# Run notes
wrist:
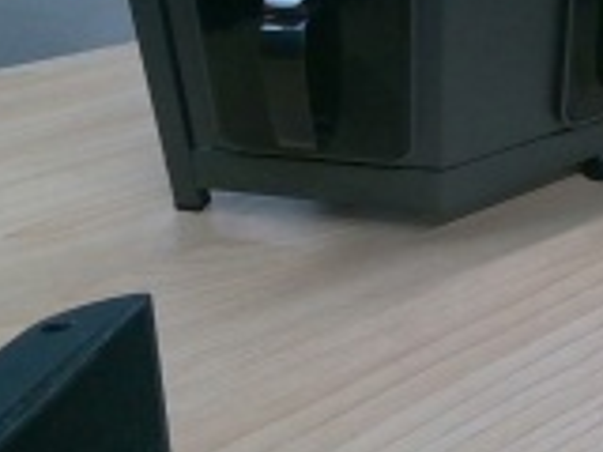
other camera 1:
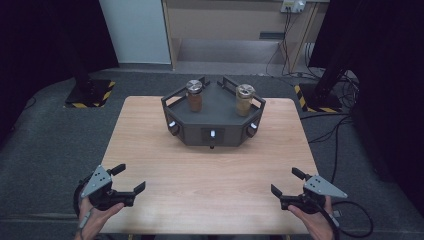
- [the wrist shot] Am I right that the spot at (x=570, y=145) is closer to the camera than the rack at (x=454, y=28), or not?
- no
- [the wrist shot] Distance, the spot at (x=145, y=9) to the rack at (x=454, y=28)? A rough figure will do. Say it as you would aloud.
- twelve centimetres
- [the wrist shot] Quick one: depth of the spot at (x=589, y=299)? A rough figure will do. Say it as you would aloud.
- thirty-one centimetres
